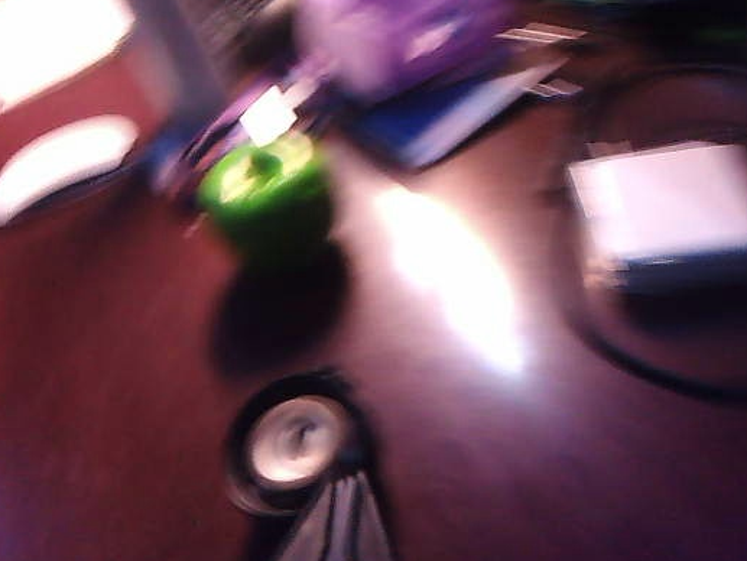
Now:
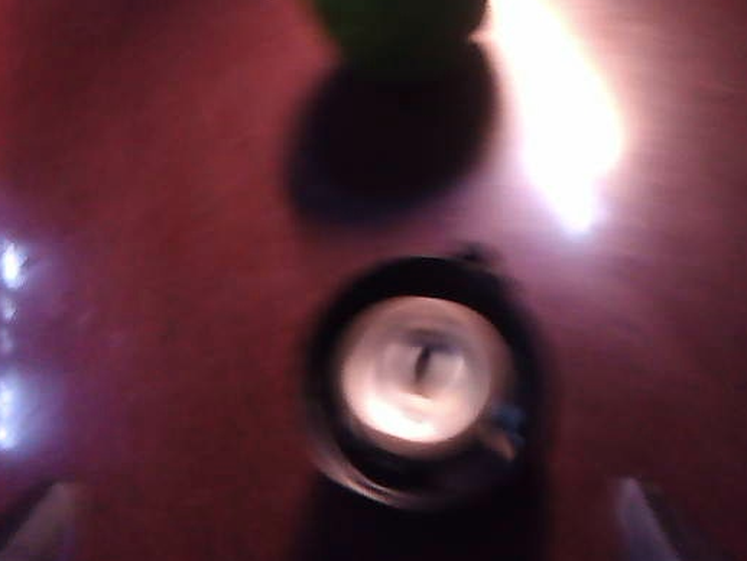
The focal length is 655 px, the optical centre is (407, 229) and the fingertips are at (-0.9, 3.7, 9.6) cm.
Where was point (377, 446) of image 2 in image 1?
[276, 488]
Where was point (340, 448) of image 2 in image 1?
[257, 497]
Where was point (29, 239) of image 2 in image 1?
[24, 424]
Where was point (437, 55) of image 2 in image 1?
[306, 252]
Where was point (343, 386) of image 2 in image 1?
[253, 462]
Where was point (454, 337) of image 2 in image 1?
[317, 418]
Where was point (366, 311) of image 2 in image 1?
[263, 415]
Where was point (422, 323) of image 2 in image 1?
[296, 414]
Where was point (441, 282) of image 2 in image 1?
[306, 388]
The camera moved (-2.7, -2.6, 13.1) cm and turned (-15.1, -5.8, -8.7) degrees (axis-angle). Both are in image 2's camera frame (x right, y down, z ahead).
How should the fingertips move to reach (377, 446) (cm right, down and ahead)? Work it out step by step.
In image 1: (276, 488)
Lens distortion: small
Without the rotation = (276, 488) rotated by (15.1, 5.8, 8.7) degrees = (328, 286)
Parallax in y = 286 − 446 = -160 px
Pixels from centre = 286 − 229 = 57 px
Depth = (focal length × move down − pixels from centre × move ahead) / parallax = (655 × (-2.6) − 57 × 13.1) / (-160) = (-1703 − 746.7) / (-160) = -2449.7 / (-160) = 15.3 cm
Right of the camera = (x − centre x) × depth / focal length = (377 − 407) × 15.3 / 655 = -0.7 cm
Down from the camera = (y − centre y) × depth / focal length = (446 − 229) × 15.3 / 655 = 5.1 cm
Offset = (right, down, depth) − fingertips = (-0.7, 5.1, 15.3) − (-0.9, 3.7, 9.6) = (0.2, 1.4, 5.7) cm
Would closing now pinch that exact spot? no
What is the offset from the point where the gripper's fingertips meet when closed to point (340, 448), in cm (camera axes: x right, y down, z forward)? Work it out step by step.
In image 1: (257, 497)
Lens distortion: small
Without the rotation = (257, 497) rotated by (15.1, 5.8, 8.7) degrees = (310, 290)
Parallax in y = 290 − 448 = -158 px
Pixels from centre = 290 − 229 = 61 px
Depth = (focal length × move down − pixels from centre × move ahead) / parallax = (655 × (-2.6) − 61 × 13.1) / (-158) = (-1703 − 799.1) / (-158) = -2502.1 / (-158) = 15.8 cm
Right of the camera = (x − centre x) × depth / focal length = (340 − 407) × 15.8 / 655 = -1.6 cm
Down from the camera = (y − centre y) × depth / focal length = (448 − 229) × 15.8 / 655 = 5.3 cm
Offset = (right, down, depth) − fingertips = (-1.6, 5.3, 15.8) − (-0.9, 3.7, 9.6) = (-0.7, 1.6, 6.2) cm
Would closing now pinch that exact spot? no
